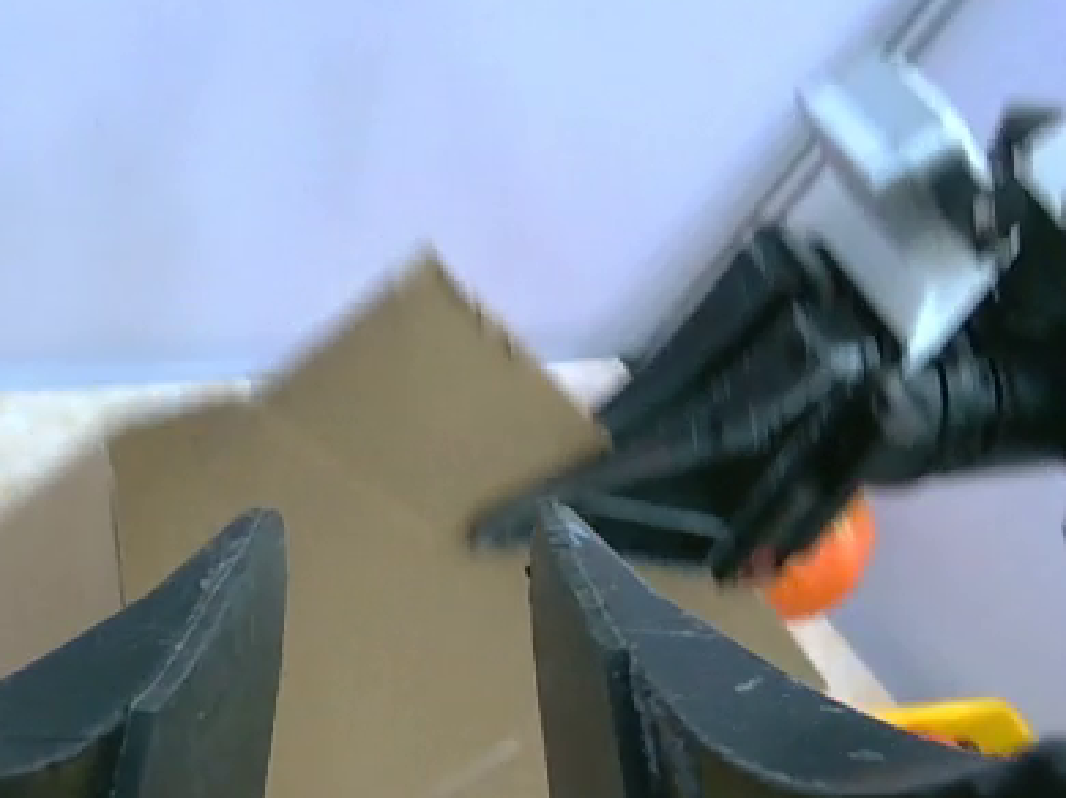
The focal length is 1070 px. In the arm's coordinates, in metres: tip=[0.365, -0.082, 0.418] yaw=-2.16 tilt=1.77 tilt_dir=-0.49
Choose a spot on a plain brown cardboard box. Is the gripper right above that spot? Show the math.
Plain brown cardboard box: at (411, 780)
Spot straight below the gripper: below the image
Offset right in the image: about 0.112 m
Offset up in the image: about 0.131 m
Image right, in the arm's axes = (cos(yaw), sin(yaw)) = (cos(-2.16), sin(-2.16)) = (-0.556, -0.831)
Image up, in the arm's axes = (-sin(yaw), cos(yaw)) = (0.831, -0.556)
Move = offset right * image right + offset up * image up = 0.112 * (-0.556, -0.831) + 0.131 * (0.831, -0.556) = (0.047, -0.166) m
Goal = tip + move = (0.365, -0.082) + (0.047, -0.166) = (0.412, -0.248) m
Length of the move = sqrt(0.047^2 + (-0.166)^2) = 0.173 m
Lined up (within 0.02 m)? 0.173 >= 0.02, so no
